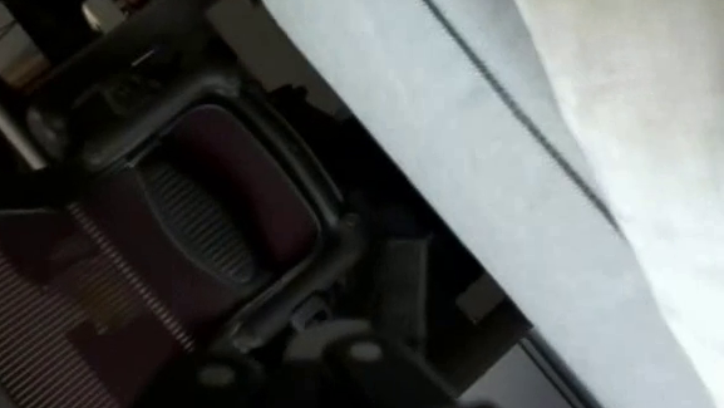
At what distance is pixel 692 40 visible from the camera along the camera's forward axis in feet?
0.641

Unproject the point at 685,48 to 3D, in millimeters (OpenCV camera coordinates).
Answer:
(71, -34, 198)

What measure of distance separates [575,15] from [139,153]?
4.438 feet

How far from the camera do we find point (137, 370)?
1533 mm

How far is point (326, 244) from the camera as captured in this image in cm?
144.5

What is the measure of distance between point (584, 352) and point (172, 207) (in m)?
1.040

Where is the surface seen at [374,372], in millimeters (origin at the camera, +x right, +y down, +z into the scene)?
(2, 21, 117)

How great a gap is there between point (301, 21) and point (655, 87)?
39.3 centimetres

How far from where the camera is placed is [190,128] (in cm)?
152.0

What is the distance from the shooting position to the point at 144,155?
5.021 feet

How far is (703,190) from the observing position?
21.5 centimetres

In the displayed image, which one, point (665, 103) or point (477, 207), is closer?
point (665, 103)

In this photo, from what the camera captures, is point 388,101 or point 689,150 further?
point 388,101

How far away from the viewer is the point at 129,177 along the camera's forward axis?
60.50 inches

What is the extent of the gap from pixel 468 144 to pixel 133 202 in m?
1.145

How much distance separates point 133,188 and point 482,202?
111.2 cm

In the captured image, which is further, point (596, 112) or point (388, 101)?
point (388, 101)

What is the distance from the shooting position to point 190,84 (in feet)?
4.892

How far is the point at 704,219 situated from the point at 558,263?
28.6 cm

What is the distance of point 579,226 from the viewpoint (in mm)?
454

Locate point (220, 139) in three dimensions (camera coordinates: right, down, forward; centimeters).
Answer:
(-22.7, -10.3, 150.5)
